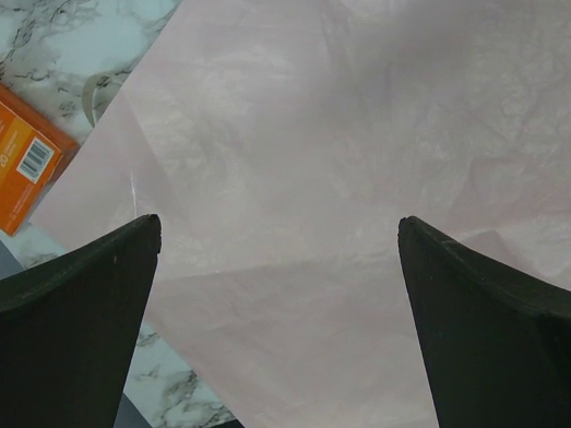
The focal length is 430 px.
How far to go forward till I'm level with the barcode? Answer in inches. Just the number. 5
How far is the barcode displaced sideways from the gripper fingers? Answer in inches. 8 to the left
